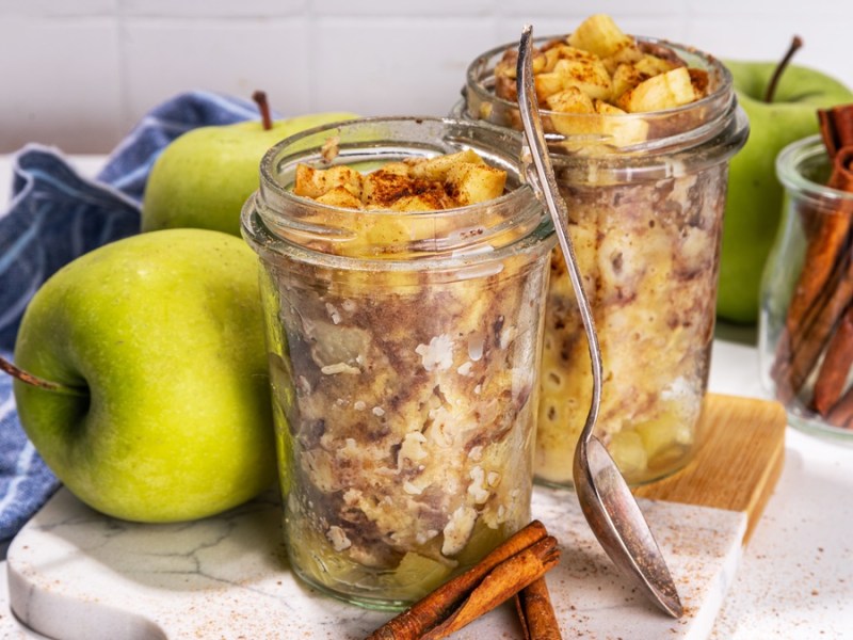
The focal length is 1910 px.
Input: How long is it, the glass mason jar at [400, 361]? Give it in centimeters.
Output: approximately 12.3 centimetres
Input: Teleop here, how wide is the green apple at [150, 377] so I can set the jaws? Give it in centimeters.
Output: approximately 7.9 centimetres
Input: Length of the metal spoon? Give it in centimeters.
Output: approximately 16.0 centimetres
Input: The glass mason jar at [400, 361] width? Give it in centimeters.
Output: approximately 6.7 centimetres
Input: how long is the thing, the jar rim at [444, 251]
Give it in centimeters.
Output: approximately 7.3 centimetres
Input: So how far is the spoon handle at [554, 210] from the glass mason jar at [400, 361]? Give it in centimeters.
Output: approximately 5.4 centimetres
